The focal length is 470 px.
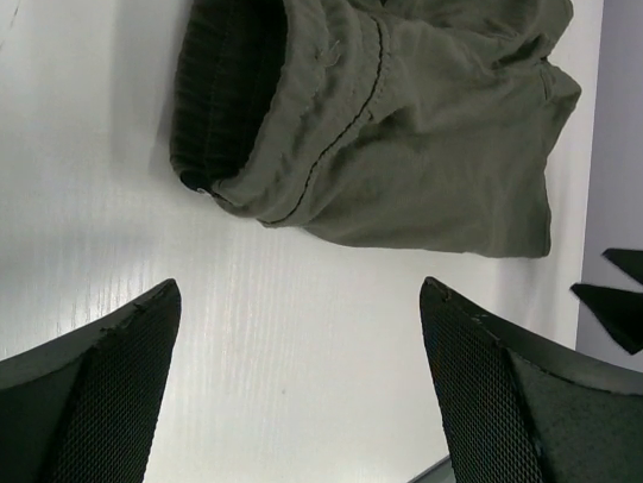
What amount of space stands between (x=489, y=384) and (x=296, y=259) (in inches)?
6.21

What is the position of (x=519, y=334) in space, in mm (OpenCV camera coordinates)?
(41, 19, 98)

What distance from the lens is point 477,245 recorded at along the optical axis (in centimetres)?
36.9

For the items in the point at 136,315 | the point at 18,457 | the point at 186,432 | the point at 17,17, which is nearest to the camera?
the point at 18,457

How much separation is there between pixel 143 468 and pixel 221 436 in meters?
0.108

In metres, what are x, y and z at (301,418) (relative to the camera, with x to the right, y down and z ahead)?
(-0.012, 0.098, 0.260)

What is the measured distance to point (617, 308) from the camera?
464 millimetres

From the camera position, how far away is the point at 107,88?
160 millimetres

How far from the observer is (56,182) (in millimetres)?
150

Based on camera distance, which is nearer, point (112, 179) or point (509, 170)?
point (112, 179)

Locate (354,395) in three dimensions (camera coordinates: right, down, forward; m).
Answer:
(0.021, 0.098, 0.299)

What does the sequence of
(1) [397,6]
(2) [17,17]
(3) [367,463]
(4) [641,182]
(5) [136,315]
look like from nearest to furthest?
(5) [136,315]
(2) [17,17]
(1) [397,6]
(3) [367,463]
(4) [641,182]

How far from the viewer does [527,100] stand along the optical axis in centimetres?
39.0

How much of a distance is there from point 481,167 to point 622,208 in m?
0.522

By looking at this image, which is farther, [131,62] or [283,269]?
[283,269]

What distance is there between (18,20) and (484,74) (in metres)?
0.289

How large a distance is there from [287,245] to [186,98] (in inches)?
3.55

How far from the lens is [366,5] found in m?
0.242

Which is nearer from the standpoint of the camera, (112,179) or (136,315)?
(136,315)

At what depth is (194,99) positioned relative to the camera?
181mm

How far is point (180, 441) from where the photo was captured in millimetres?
198

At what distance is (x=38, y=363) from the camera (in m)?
0.079

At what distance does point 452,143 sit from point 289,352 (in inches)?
7.16
